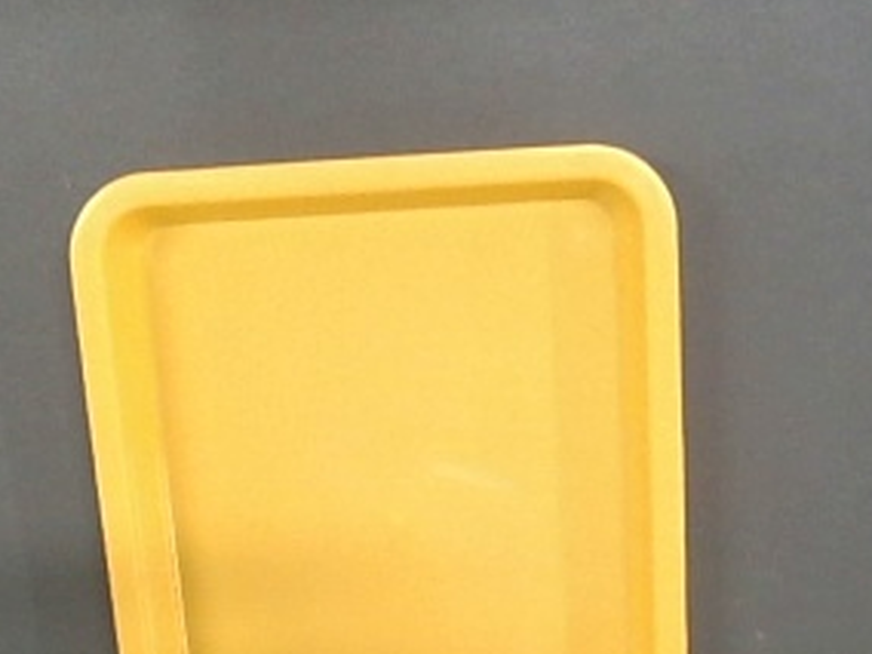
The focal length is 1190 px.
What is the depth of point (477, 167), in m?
0.513
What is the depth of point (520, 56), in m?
0.525
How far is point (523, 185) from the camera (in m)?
0.520
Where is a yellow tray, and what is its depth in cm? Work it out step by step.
Position in the image: (385, 382)
Edge pixels: (107, 525), (680, 495)
Size in the image = √((680 - 107)² + (525 - 495)²) = 574 px
Actual size ≈ 26.2 cm
Distance from the camera = focal length · actual size / size in the image = 1190 · 26.2 / 574 = 54.3 cm
